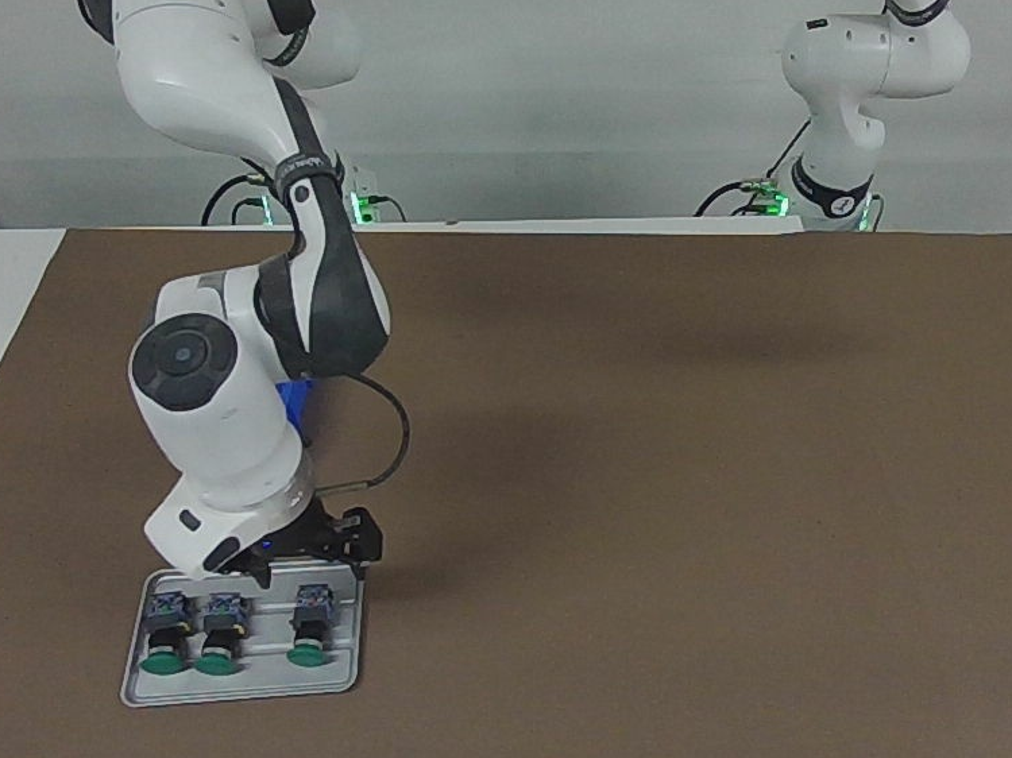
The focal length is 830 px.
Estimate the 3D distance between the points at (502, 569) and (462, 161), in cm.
123.3
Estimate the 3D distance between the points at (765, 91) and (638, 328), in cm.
91.8
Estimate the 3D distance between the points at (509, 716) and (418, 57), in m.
1.338
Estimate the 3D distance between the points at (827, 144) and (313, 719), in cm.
103.4
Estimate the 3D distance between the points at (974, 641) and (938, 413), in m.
0.297
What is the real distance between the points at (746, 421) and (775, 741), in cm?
38.3
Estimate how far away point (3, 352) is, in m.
1.091
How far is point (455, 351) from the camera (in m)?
1.109
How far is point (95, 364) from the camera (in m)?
1.081
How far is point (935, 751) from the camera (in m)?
0.822
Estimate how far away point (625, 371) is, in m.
1.098
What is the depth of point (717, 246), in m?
1.235
